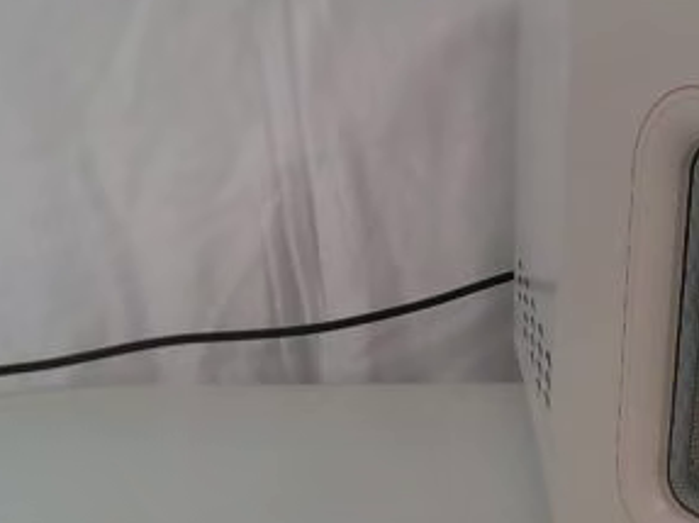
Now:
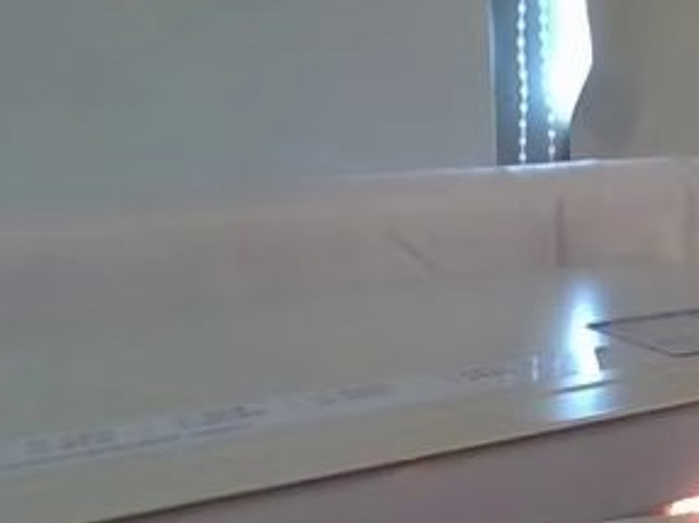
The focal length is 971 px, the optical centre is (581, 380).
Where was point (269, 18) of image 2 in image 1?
out of view
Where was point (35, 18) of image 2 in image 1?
out of view
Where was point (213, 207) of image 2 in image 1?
out of view
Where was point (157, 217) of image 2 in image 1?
out of view
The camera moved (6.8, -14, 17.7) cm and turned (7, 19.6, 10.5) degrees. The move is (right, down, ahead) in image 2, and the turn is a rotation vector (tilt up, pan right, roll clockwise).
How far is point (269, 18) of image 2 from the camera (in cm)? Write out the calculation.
In image 1: out of view, so can't triangulate
Estimated depth ≈ 70.6 cm
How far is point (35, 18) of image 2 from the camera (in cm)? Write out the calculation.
In image 1: out of view, so can't triangulate
Estimated depth ≈ 64.2 cm
